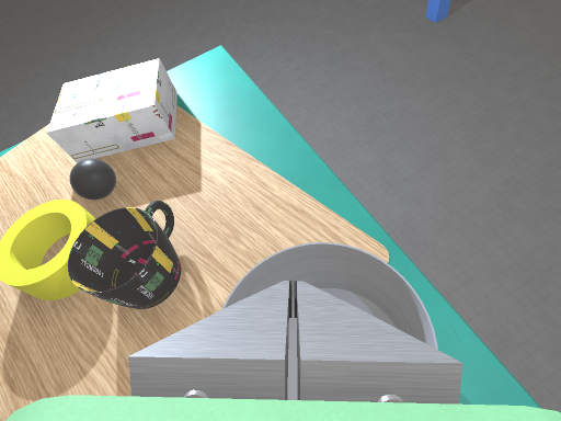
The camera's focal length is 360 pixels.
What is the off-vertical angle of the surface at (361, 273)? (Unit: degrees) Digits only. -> 4
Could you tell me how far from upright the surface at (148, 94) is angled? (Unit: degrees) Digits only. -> 90
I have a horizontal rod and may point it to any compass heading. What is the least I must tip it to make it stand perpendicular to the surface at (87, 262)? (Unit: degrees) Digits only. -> 4
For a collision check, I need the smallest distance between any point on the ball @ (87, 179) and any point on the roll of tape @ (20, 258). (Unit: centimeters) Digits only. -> 2
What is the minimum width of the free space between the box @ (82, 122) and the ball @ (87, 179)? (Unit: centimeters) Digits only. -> 5
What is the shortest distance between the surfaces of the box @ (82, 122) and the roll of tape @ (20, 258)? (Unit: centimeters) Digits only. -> 11
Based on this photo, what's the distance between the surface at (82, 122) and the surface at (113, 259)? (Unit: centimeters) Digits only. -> 22
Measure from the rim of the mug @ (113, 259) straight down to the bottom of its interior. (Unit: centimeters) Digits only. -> 7
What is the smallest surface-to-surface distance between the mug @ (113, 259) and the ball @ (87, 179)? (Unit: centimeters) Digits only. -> 10
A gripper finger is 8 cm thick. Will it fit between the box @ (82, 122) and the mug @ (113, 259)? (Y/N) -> Y.
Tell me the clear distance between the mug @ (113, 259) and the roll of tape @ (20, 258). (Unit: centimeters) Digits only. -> 2
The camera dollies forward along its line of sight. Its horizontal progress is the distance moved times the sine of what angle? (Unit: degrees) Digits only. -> 35
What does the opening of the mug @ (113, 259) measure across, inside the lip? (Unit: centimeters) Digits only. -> 9
